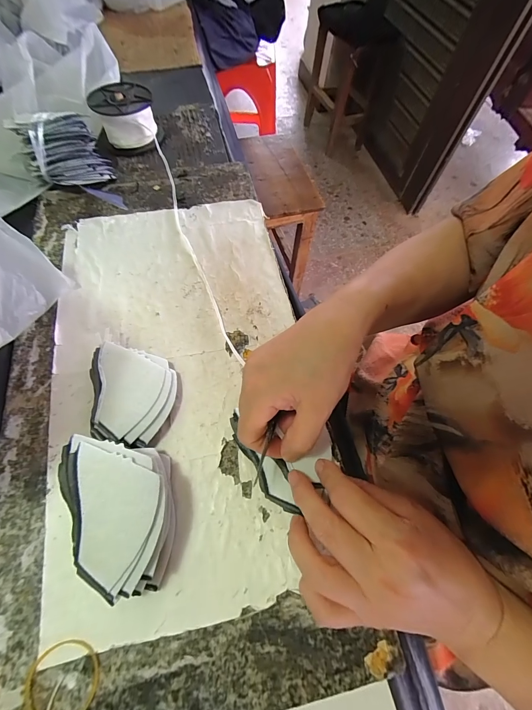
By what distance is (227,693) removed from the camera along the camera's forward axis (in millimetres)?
213

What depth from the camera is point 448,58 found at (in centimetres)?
118.7

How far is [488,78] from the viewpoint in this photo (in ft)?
3.52

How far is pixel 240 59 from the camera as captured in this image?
44.72 inches

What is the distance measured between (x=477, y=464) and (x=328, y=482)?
4.48 inches

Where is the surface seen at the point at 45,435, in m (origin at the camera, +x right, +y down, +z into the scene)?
(-0.202, 0.073, 0.279)

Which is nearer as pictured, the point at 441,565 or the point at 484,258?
the point at 441,565

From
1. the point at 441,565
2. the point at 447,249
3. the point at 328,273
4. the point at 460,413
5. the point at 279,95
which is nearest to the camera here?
the point at 441,565

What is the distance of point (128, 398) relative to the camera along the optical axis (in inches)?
10.80

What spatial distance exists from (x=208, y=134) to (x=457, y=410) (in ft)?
1.80

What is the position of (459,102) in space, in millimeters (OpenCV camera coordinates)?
(696, -912, 1140)

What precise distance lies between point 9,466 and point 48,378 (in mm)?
83

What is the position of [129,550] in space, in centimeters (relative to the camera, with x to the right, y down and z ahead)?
(-9.1, 12.9, 20.5)

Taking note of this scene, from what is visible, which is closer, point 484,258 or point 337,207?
point 484,258

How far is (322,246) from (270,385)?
1350mm

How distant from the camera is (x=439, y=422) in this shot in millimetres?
263

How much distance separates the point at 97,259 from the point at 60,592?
329 millimetres

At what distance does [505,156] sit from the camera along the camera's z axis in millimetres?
1868

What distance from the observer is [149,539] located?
0.694 ft

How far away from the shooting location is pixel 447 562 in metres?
0.20

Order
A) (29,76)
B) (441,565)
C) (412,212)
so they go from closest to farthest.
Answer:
(441,565) < (29,76) < (412,212)

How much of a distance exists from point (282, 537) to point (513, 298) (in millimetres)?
247

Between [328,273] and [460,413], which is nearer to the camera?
[460,413]
